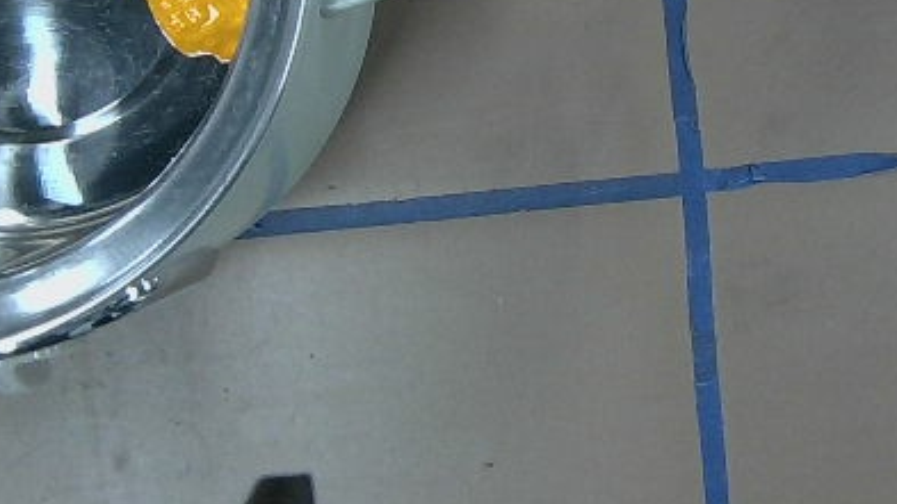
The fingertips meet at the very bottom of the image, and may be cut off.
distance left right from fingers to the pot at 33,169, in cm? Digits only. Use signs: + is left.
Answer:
+20.3
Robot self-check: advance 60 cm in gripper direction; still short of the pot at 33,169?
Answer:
no
